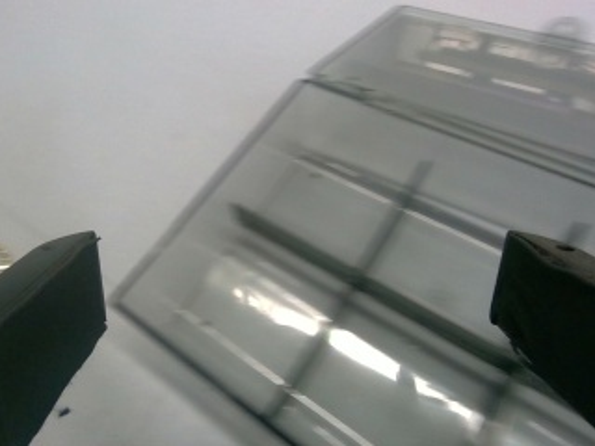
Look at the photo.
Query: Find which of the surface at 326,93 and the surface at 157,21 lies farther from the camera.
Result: the surface at 157,21
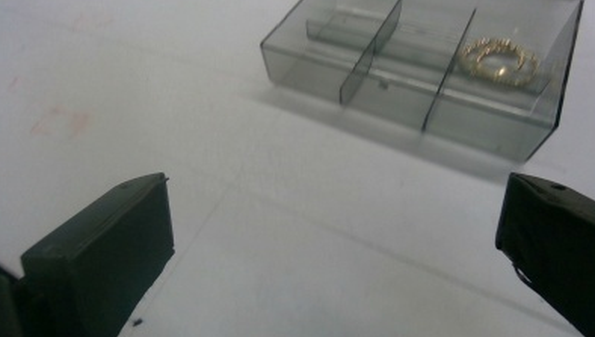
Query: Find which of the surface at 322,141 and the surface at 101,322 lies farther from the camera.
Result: the surface at 322,141
